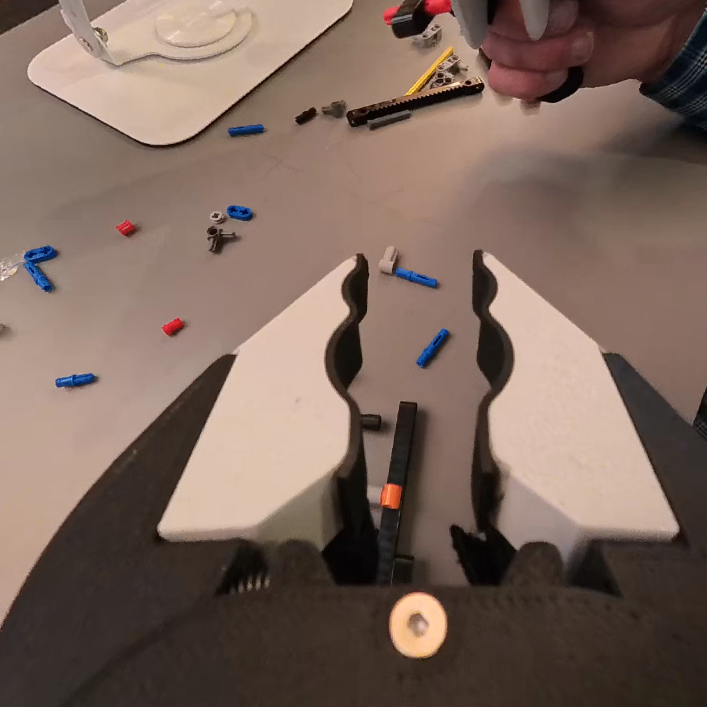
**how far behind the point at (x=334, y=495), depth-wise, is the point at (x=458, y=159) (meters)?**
The point at (x=458, y=159) is farther by 0.217 metres.

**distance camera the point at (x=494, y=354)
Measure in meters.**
It's roughly 0.099 metres from the lens.

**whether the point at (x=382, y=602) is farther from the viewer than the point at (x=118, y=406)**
no

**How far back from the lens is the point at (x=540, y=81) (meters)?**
About 0.224 metres.

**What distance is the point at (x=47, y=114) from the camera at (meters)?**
The depth is 0.353 metres.

